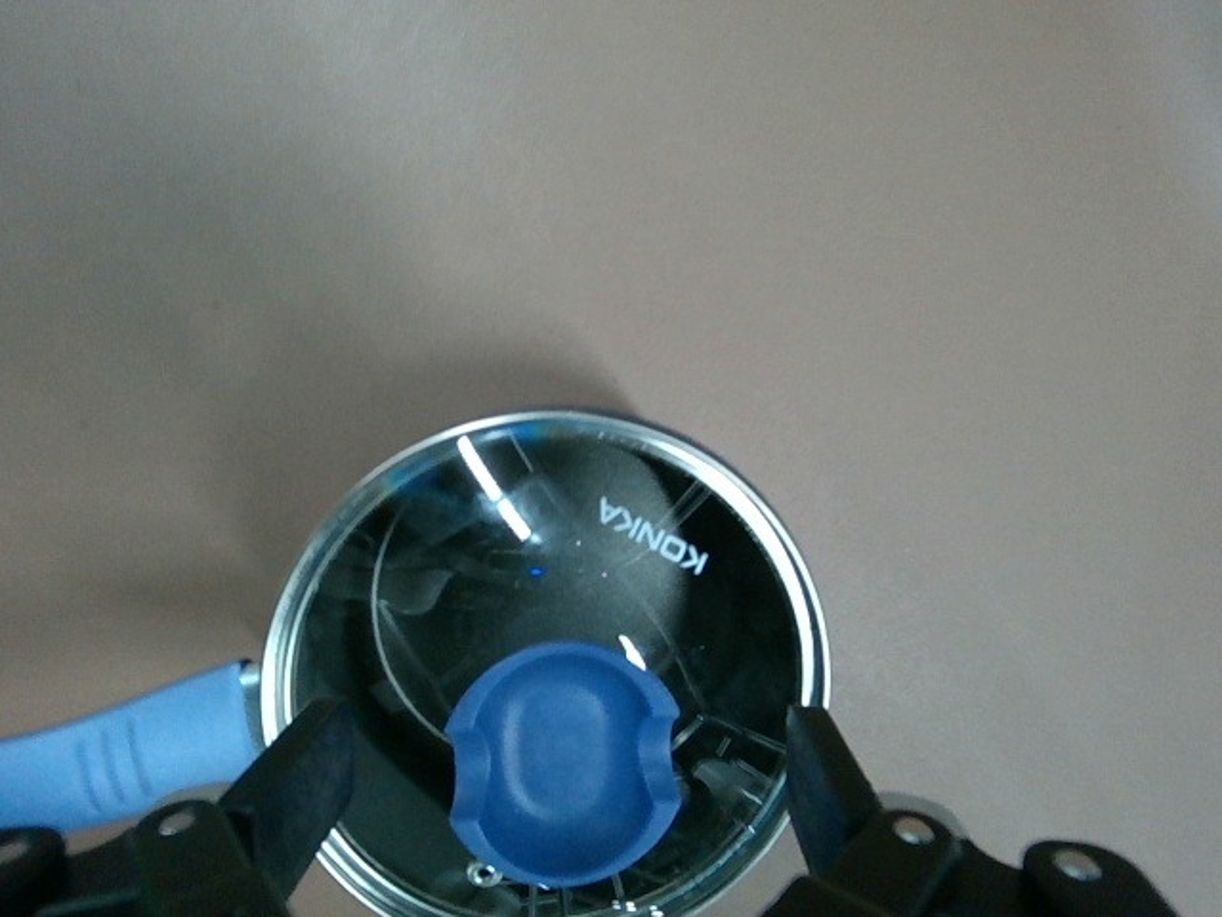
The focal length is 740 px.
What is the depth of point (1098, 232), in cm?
31.9
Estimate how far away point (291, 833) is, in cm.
12.3
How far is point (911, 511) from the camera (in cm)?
32.2
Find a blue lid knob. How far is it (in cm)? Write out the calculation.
Location: (566, 791)
Edge pixels: (458, 767), (671, 762)
Size in the image = sqrt((671 - 458)**2 + (767 - 762)**2) = 213 px
Physical size ~ 5.2 cm
Depth = focal length * physical size / size in the image = 740 * 5.2 / 213 = 18.1 cm
